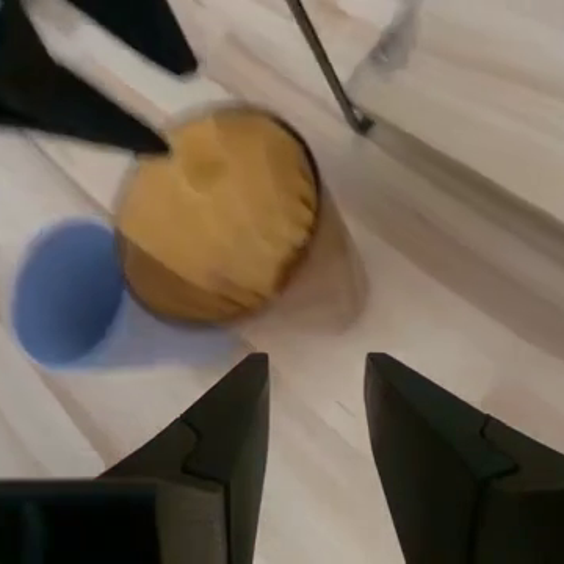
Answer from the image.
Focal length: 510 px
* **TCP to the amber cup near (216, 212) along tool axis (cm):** 7.6
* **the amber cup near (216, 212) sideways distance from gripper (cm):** left: 3.1
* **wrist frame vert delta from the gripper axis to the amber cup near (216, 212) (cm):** up: 1.8
